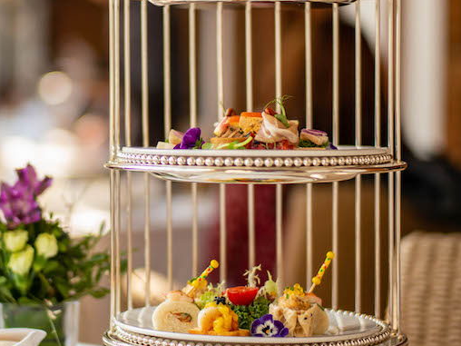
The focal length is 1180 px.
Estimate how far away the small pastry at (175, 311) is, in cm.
156.2
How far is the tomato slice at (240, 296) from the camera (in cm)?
158.8
